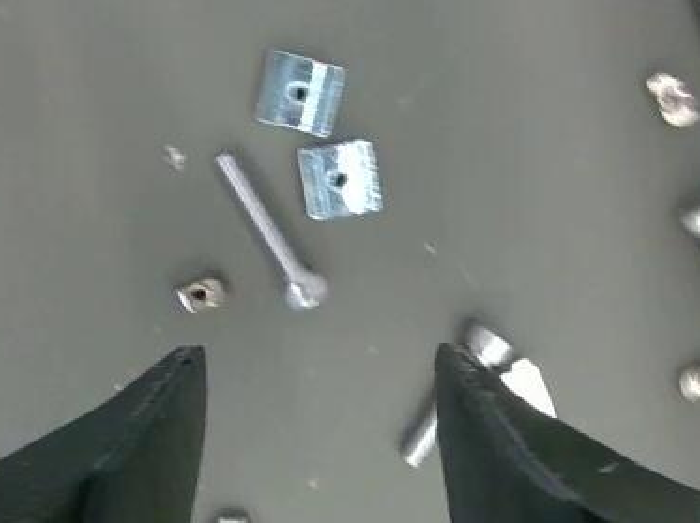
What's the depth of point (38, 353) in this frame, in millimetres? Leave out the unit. 208
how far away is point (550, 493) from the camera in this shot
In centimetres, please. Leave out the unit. 7.7
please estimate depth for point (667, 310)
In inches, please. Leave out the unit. 9.1
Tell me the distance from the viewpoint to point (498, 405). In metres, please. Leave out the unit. 0.109
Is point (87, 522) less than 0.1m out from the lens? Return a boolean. true
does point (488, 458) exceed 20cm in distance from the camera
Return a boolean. false
